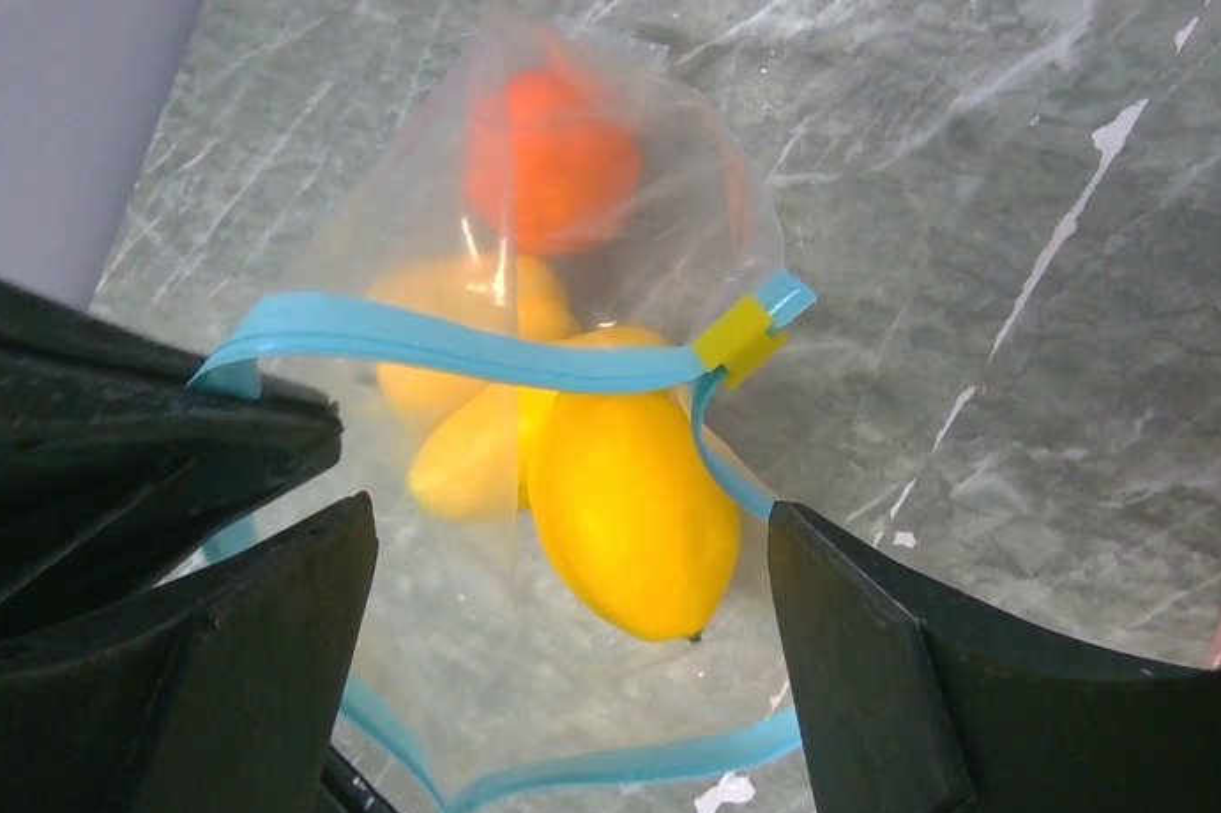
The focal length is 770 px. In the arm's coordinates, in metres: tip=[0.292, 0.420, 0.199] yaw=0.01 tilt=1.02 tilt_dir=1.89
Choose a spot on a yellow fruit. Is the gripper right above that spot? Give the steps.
Yellow fruit: at (626, 486)
Spot straight below the gripper: (732, 503)
Gap right in the picture ~ -0.024 m
Gap up in the picture ~ 0.005 m
Picture right, in the arm's axes = (cos(yaw), sin(yaw)) = (cos(0.01), sin(0.01)) = (1.000, 0.010)
Picture up, in the arm's axes = (-sin(yaw), cos(yaw)) = (-0.010, 1.000)
Move = gap right * picture right + gap up * picture up = -0.024 * (1.000, 0.010) + 0.005 * (-0.010, 1.000) = (-0.024, 0.005) m
New position = tip + move = (0.292, 0.420) + (-0.024, 0.005) = (0.268, 0.425) m
Distance to move = sqrt((-0.024)**2 + 0.005**2) = 0.025 m
Lined up (within 0.02 m)? 0.025 >= 0.02, so no
